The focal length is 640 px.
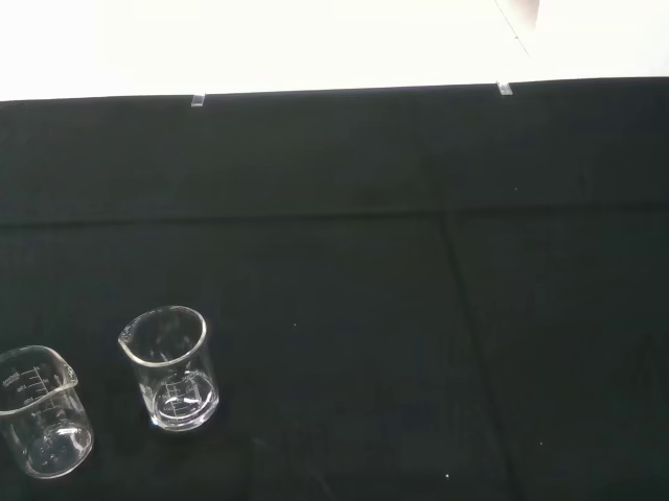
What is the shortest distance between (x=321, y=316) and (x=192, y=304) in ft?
0.465

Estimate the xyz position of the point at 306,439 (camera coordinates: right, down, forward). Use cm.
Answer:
(-2.7, 16.8, 56.7)

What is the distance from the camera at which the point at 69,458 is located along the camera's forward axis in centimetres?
54.2

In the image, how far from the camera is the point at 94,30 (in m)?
1.118

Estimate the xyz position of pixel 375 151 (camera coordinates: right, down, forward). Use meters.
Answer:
(0.055, -0.144, 0.924)

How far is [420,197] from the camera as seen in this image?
83.8 centimetres

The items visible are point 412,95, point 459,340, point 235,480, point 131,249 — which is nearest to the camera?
point 235,480

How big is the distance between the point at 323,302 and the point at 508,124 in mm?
466

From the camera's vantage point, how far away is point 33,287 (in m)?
0.718

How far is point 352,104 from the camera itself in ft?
3.389

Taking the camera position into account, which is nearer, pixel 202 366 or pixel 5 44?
pixel 202 366

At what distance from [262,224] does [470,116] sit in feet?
1.325

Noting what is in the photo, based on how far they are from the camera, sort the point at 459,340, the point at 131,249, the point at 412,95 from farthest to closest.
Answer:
the point at 412,95 > the point at 131,249 > the point at 459,340

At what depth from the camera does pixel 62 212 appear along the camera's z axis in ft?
2.698

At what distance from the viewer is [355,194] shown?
84.5cm

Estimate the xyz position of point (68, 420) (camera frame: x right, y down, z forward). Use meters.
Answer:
(-0.221, 0.139, 0.528)

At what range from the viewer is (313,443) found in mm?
565

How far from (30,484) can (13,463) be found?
29mm

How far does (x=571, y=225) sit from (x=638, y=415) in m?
0.275

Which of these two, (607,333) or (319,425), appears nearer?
(319,425)

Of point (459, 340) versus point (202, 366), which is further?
point (459, 340)

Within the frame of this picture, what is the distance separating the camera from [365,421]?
1.905 feet

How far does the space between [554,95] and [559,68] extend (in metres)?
0.103
